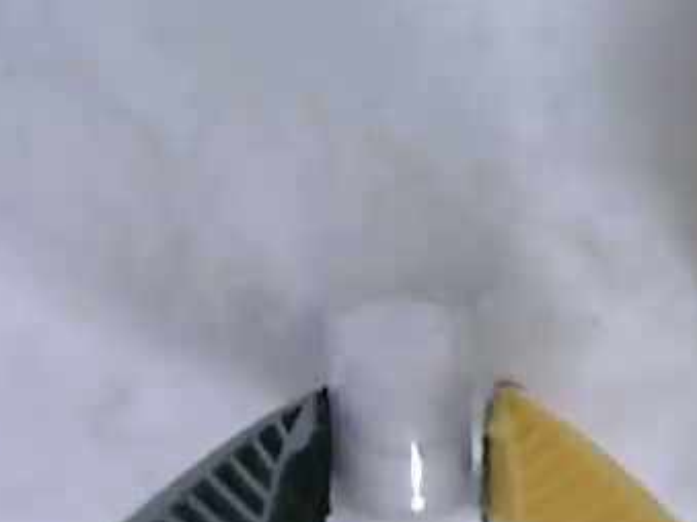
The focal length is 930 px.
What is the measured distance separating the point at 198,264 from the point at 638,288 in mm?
58

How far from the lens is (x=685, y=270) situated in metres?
0.12

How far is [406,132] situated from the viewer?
115 millimetres

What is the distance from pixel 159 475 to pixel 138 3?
0.07m

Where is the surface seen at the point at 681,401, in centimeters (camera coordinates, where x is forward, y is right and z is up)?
(12.8, 4.7, -2.0)

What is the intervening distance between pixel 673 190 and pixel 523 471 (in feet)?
0.13

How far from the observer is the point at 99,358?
0.421ft

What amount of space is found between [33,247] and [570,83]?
0.235 ft

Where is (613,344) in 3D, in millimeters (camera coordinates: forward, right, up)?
(125, 36, -11)

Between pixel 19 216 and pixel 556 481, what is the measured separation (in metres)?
0.07

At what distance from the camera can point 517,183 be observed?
4.61 inches

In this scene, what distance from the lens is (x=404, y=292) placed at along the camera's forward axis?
0.12 metres

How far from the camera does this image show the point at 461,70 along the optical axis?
0.368ft

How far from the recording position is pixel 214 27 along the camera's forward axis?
11.1 centimetres

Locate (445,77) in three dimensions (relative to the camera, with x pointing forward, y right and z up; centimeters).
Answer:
(11.2, 1.2, 2.2)

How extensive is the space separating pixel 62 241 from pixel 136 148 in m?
0.02

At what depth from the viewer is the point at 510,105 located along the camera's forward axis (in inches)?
4.46

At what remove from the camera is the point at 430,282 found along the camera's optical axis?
12.3cm
